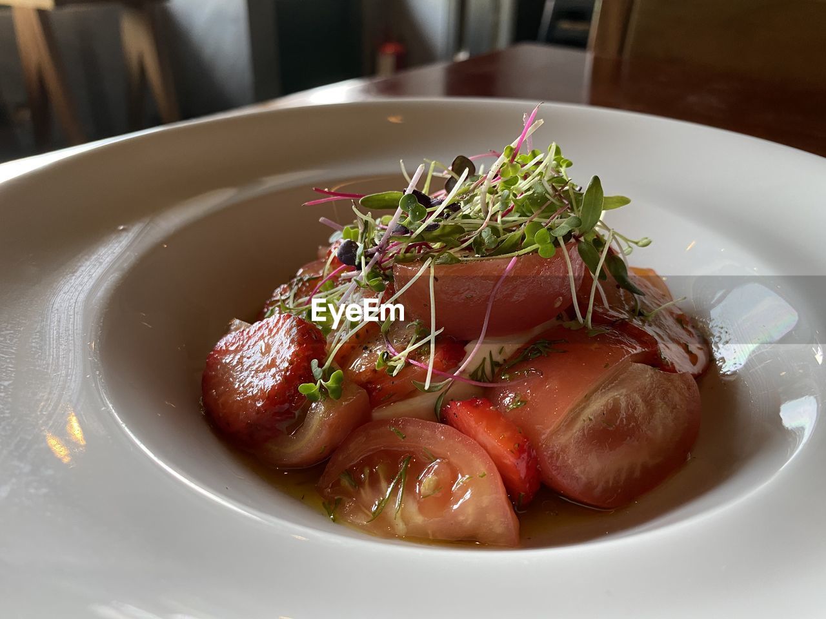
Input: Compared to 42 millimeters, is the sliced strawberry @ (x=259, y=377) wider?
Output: No.
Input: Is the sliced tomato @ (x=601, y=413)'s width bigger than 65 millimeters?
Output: No.
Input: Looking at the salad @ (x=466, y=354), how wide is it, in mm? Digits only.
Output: 102
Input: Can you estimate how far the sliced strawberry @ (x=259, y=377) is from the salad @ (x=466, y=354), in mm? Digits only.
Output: 44
